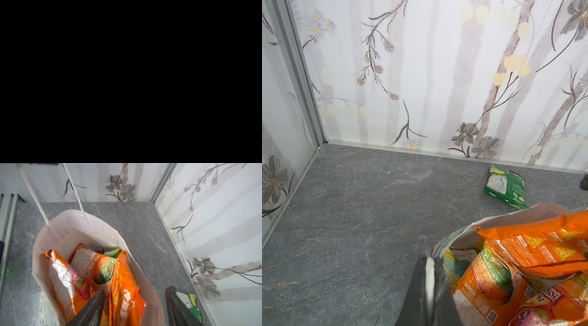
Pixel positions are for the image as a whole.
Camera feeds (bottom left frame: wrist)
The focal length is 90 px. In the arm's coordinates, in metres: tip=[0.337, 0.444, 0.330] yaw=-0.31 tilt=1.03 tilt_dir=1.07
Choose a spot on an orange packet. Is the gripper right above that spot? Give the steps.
Orange packet: pixel (124, 290)
Spot straight below the gripper: (133, 293)
Offset right in the image ≈ -0.007 m
Offset up in the image ≈ 0.003 m
Image right, in the arm's axes = (cos(yaw), sin(yaw)) = (cos(-0.31), sin(-0.31)) = (0.952, -0.305)
Image up, in the arm's axes = (-sin(yaw), cos(yaw)) = (0.305, 0.952)
Move = offset right · image right + offset up · image up = -0.007 · (0.952, -0.305) + 0.003 · (0.305, 0.952) = (-0.006, 0.005) m
New position = tip + move = (0.337, 0.444) + (-0.006, 0.005) = (0.331, 0.449) m
Distance to move = √((-0.006)² + 0.005²) = 0.008 m
Lined up (within 0.02 m)? 0.008 < 0.02, so yes
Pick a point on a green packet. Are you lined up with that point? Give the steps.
Green packet: pixel (190, 302)
Spot straight below the gripper: (133, 293)
Offset right in the image ≈ 0.335 m
Offset up in the image ≈ -0.020 m
Image right, in the arm's axes = (cos(yaw), sin(yaw)) = (cos(-0.31), sin(-0.31)) = (0.952, -0.305)
Image up, in the arm's axes = (-sin(yaw), cos(yaw)) = (0.305, 0.952)
Move = offset right · image right + offset up · image up = 0.335 · (0.952, -0.305) + (-0.020) · (0.305, 0.952) = (0.313, -0.121) m
New position = tip + move = (0.337, 0.444) + (0.313, -0.121) = (0.650, 0.323) m
Distance to move = √(0.313² + (-0.121)²) = 0.336 m
Lined up (within 0.02 m)? 0.336 ≥ 0.02, so no
